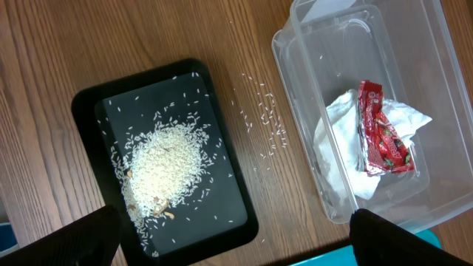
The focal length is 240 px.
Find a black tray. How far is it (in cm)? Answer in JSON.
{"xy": [204, 236], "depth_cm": 36.9}
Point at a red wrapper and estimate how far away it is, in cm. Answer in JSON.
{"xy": [385, 156], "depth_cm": 33.2}
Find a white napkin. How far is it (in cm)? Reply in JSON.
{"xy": [406, 118], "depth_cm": 34.4}
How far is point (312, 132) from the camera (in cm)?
37.6
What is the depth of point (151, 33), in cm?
35.6
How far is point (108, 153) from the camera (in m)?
0.35
